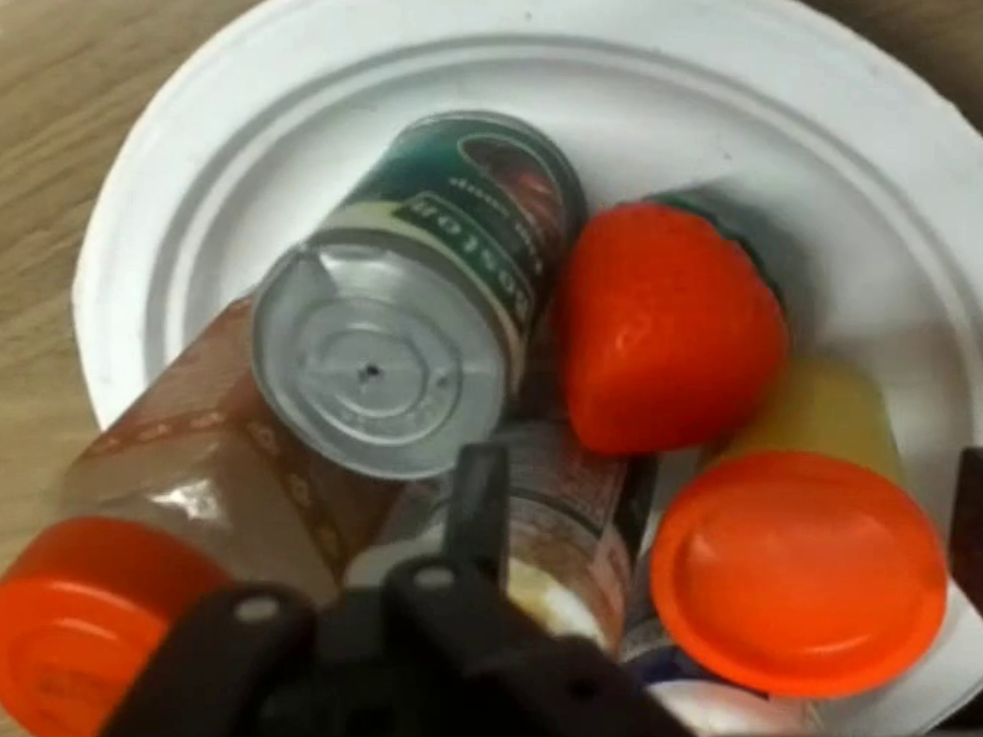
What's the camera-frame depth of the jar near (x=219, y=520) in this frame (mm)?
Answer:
Maybe 163 millimeters.
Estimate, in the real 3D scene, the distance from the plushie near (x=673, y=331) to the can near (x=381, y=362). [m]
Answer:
~0.049 meters
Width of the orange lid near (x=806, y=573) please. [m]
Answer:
Just about 0.050 meters.
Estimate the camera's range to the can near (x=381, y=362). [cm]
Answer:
16.8 centimeters or so.
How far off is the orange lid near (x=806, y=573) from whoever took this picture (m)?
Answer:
It's about 0.185 meters away.
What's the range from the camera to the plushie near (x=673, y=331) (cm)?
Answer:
Somewhere near 17.9 centimeters.
